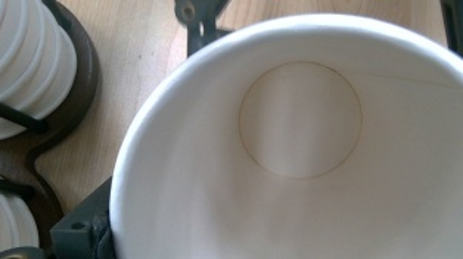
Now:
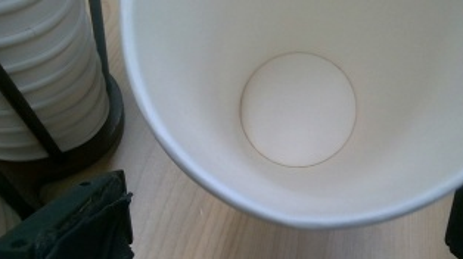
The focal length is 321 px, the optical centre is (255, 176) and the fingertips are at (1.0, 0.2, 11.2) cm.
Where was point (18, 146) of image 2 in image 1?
out of view
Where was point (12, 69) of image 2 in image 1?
out of view
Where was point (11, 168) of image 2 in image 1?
out of view
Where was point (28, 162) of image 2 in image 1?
[10, 138]
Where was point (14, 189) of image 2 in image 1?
[5, 180]
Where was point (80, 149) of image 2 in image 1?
[59, 109]
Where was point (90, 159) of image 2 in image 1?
[74, 119]
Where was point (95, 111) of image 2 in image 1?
[61, 65]
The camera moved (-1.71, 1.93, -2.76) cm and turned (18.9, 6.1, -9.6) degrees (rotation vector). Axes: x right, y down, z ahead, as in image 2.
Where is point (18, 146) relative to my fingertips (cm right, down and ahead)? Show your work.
Match in image 1: out of view, so can't triangulate
Estimated depth: about 17.7 cm
Right of the camera = (x - centre x) * depth / focal length = (18 - 255) * 17.7 / 321 = -13.1 cm
Down from the camera = (y - centre y) * depth / focal length = (146 - 176) * 17.7 / 321 = -1.7 cm
Offset = (right, down, depth) - fingertips = (-13.1, -1.7, 17.7) - (1.0, 0.2, 11.2) = (-14.1, -1.9, 6.5) cm
Between the fingers? no
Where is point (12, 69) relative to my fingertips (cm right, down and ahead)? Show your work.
Match in image 1: out of view, so can't triangulate
Estimated depth: about 13.6 cm
Right of the camera = (x - centre x) * depth / focal length = (12 - 255) * 13.6 / 321 = -10.3 cm
Down from the camera = (y - centre y) * depth / focal length = (69 - 176) * 13.6 / 321 = -4.5 cm
Offset = (right, down, depth) - fingertips = (-10.3, -4.5, 13.6) - (1.0, 0.2, 11.2) = (-11.3, -4.7, 2.4) cm
Between the fingers? no
